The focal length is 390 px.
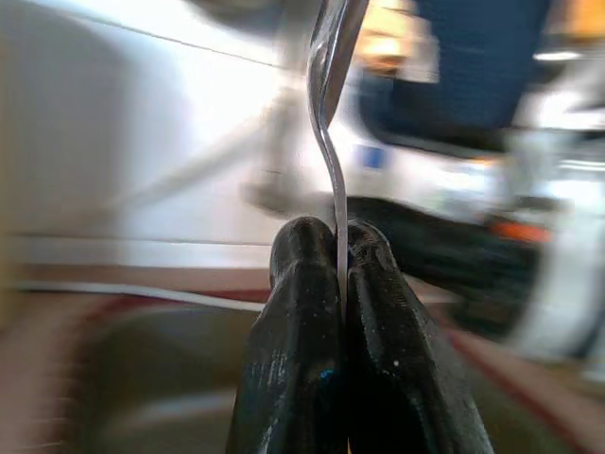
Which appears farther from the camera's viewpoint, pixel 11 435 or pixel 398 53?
pixel 398 53

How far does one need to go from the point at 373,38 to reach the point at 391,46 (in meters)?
0.018

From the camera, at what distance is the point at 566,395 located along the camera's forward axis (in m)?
0.405

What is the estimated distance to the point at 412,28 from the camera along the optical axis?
0.335 m

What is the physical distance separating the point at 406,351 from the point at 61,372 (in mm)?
339

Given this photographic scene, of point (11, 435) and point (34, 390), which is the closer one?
point (11, 435)

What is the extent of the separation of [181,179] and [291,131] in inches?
6.11

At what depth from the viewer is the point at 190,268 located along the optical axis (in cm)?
50.9

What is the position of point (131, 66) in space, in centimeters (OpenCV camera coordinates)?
(-19.4, -17.7, 42.3)

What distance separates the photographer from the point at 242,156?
49.4cm

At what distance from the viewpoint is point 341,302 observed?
69mm

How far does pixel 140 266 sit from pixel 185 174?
130 mm

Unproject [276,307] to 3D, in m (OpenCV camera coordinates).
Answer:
(-0.005, 0.014, 0.065)

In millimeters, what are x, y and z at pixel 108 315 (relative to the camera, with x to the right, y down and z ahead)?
(-205, 93, 393)

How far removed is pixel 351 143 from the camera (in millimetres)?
560

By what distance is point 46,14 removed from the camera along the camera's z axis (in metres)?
0.380

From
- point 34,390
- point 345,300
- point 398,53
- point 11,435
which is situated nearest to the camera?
point 345,300

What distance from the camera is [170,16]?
1.405ft

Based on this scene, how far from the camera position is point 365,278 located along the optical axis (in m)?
0.069

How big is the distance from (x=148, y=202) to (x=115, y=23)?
0.651ft

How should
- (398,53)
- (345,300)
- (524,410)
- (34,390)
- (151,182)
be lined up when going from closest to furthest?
(345,300), (34,390), (398,53), (524,410), (151,182)

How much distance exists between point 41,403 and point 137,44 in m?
0.361

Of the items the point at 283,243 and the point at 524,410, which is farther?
the point at 524,410
